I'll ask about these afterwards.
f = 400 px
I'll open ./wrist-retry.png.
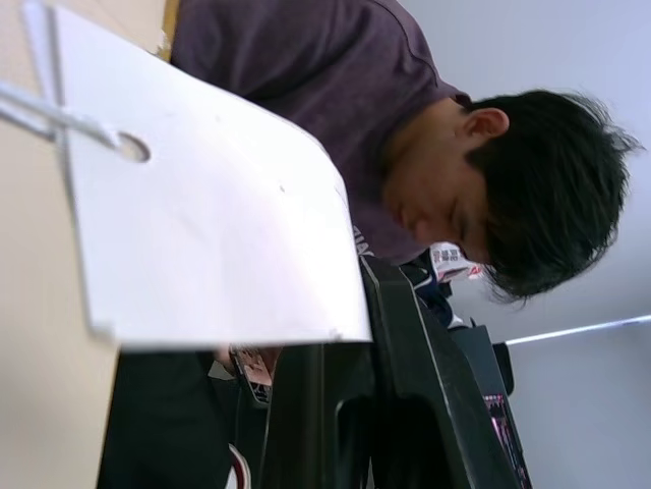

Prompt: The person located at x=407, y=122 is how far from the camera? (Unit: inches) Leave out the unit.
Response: 19.9

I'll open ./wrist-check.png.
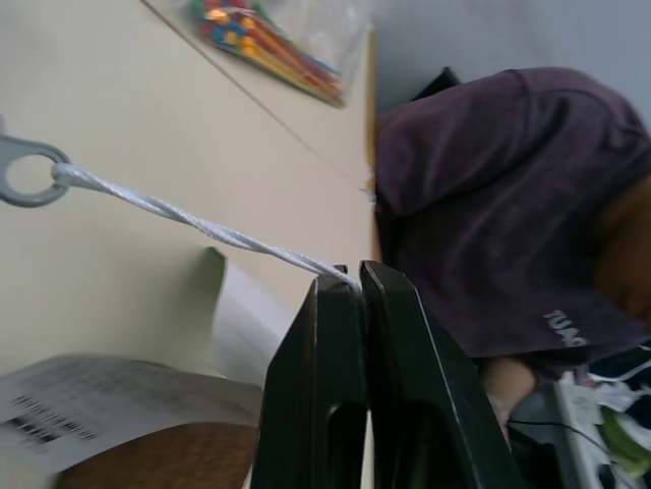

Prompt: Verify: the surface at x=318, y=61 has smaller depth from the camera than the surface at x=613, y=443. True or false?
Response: true

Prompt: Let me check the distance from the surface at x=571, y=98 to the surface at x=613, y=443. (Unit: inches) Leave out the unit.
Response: 33.4

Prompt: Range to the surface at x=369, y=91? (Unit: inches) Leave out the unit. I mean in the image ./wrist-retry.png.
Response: 18.7

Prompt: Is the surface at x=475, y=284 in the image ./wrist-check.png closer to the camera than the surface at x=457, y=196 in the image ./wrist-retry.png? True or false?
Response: false

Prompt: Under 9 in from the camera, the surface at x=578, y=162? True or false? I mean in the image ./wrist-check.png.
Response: false

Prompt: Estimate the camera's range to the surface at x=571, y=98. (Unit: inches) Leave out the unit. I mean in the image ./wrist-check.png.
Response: 17.0

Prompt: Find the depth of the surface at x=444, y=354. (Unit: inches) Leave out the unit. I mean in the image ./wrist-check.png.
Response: 2.5

